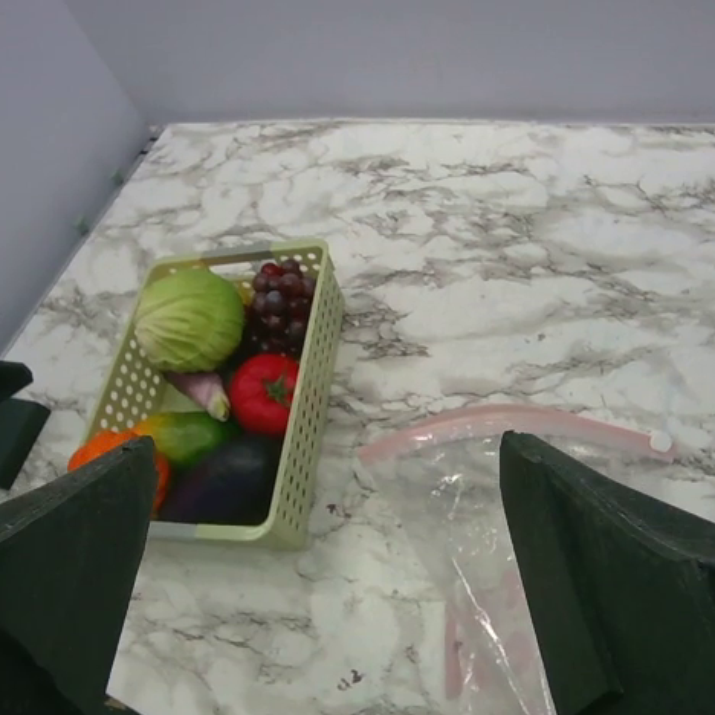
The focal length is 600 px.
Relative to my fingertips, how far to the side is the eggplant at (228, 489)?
9.4 cm to the left, approximately.
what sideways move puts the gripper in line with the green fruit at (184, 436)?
14.7 cm to the left, roughly.
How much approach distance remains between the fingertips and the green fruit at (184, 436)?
Close to 22.6 cm.
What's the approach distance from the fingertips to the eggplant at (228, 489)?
15.9 cm more.
